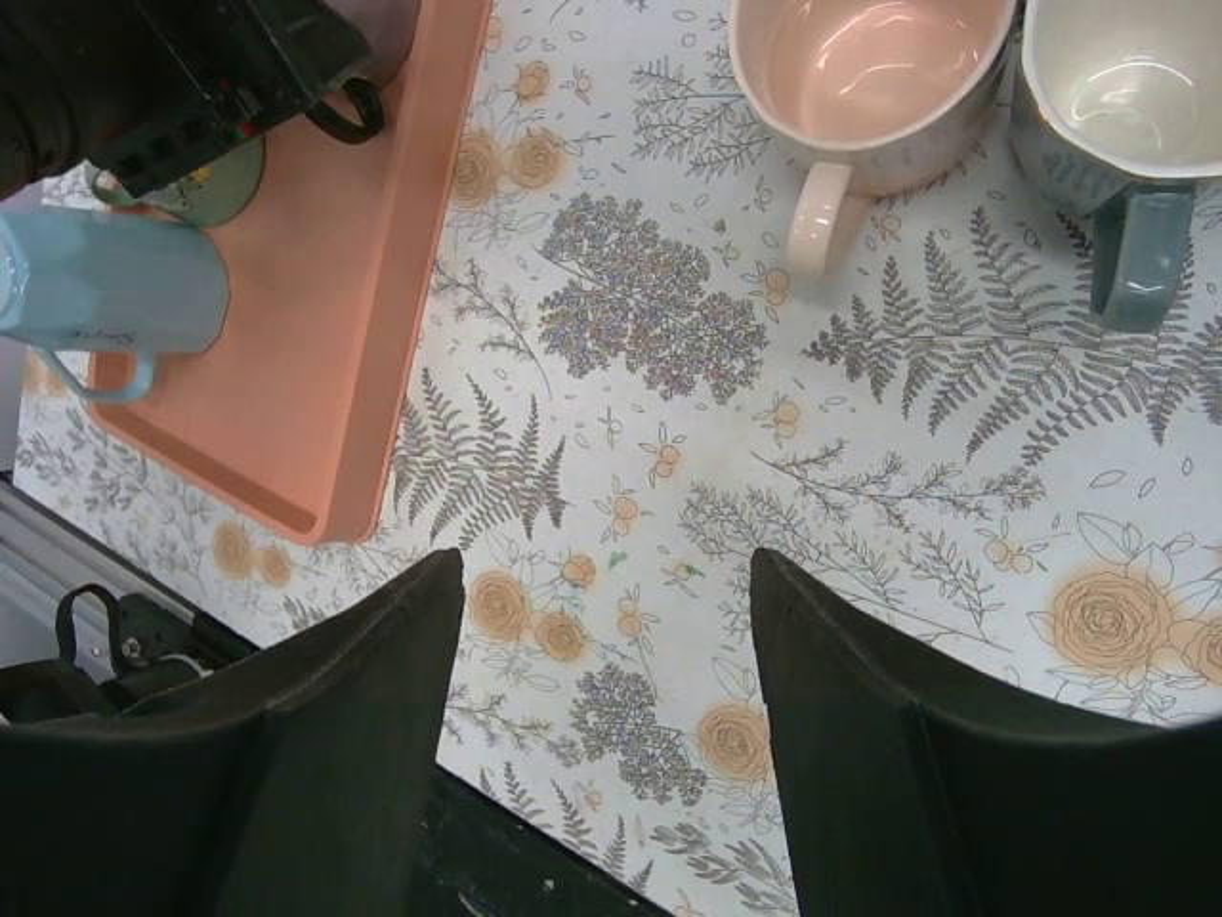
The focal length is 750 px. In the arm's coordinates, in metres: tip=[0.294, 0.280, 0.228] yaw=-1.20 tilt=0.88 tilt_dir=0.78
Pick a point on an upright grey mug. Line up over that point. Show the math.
Upright grey mug: pixel (1127, 96)
Spot straight below the gripper: (814, 472)
Gap right in the picture ~ 0.113 m
Gap up in the picture ~ 0.146 m
Picture right, in the arm's axes = (cos(yaw), sin(yaw)) = (cos(-1.20), sin(-1.20)) = (0.362, -0.932)
Picture up, in the arm's axes = (-sin(yaw), cos(yaw)) = (0.932, 0.362)
Move = gap right * picture right + gap up * picture up = 0.113 * (0.362, -0.932) + 0.146 * (0.932, 0.362) = (0.177, -0.052) m
Target = tip + move = (0.294, 0.280) + (0.177, -0.052) = (0.471, 0.228) m
Distance to move = sqrt(0.177**2 + (-0.052)**2) = 0.184 m
Lined up before moving (within 0.02 m)? 0.184 >= 0.02, so no
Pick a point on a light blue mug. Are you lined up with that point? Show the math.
Light blue mug: pixel (115, 277)
Spot straight below the gripper: (814, 472)
Gap right in the picture ~ -0.355 m
Gap up in the picture ~ 0.098 m
Picture right, in the arm's axes = (cos(yaw), sin(yaw)) = (cos(-1.20), sin(-1.20)) = (0.362, -0.932)
Picture up, in the arm's axes = (-sin(yaw), cos(yaw)) = (0.932, 0.362)
Move = gap right * picture right + gap up * picture up = -0.355 * (0.362, -0.932) + 0.098 * (0.932, 0.362) = (-0.037, 0.366) m
Target = tip + move = (0.294, 0.280) + (-0.037, 0.366) = (0.257, 0.646) m
Distance to move = sqrt((-0.037)**2 + 0.366**2) = 0.368 m
Lined up (within 0.02 m)? 0.368 >= 0.02, so no
